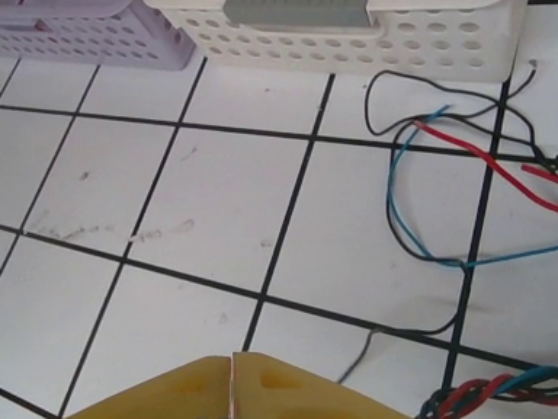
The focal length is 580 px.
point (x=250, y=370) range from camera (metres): 0.085
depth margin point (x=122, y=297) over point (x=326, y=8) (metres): 0.074
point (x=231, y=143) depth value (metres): 0.366
